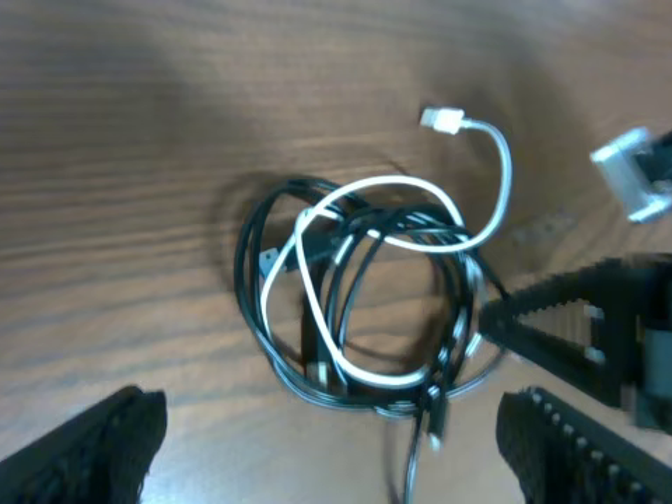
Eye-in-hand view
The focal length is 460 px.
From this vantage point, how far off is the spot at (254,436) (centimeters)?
About 21.6 centimeters
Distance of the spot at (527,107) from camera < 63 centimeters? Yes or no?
Yes
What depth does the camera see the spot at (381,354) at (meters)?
About 0.261 meters
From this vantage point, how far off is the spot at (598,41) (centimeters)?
About 44.8 centimeters
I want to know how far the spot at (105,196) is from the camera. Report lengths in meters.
About 0.198 meters
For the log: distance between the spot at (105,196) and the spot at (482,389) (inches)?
About 9.8 inches
